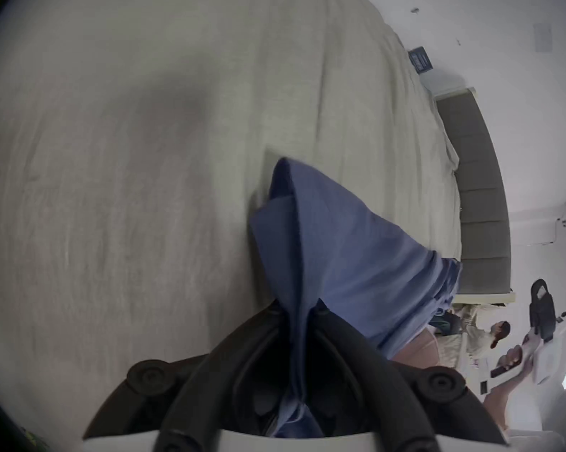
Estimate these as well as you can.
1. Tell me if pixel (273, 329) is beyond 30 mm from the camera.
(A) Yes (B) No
(A) Yes
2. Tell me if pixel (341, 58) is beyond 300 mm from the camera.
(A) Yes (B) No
(B) No
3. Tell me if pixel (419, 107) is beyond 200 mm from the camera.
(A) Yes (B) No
(A) Yes
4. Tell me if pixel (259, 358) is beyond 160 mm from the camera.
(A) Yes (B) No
(B) No
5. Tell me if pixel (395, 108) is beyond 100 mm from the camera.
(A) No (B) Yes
(B) Yes
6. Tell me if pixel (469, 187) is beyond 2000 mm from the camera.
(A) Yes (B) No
(B) No
